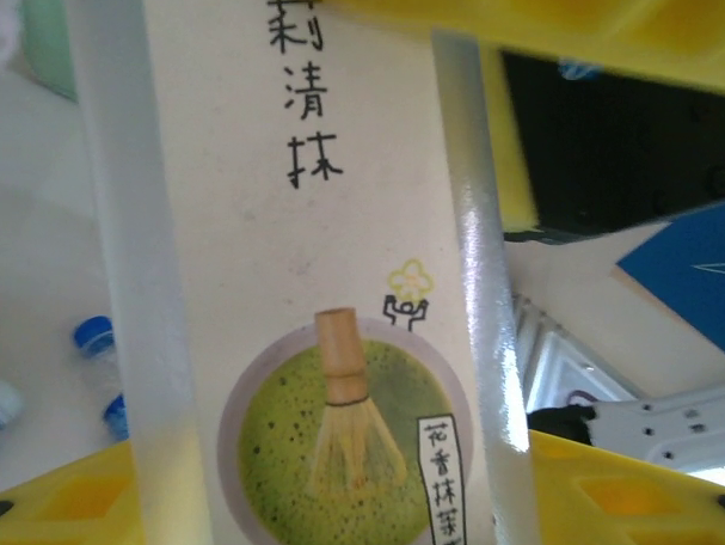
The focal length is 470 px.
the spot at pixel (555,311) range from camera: 27.1 inches.
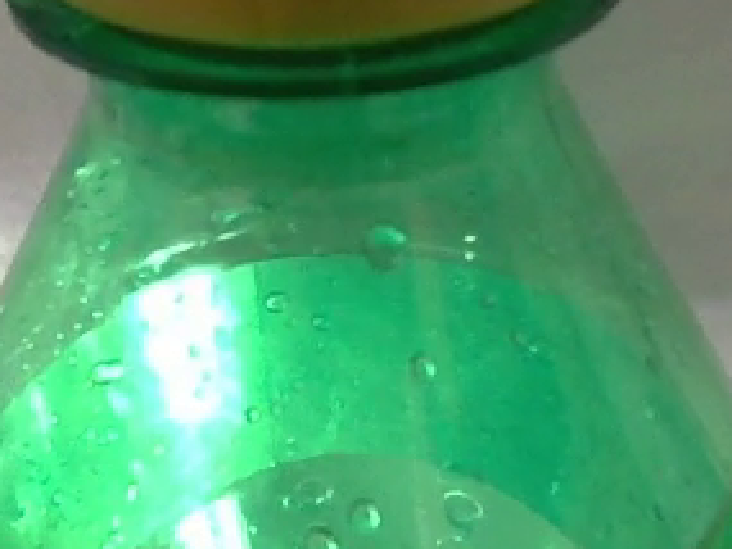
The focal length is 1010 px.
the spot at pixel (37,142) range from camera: 4.4 inches.
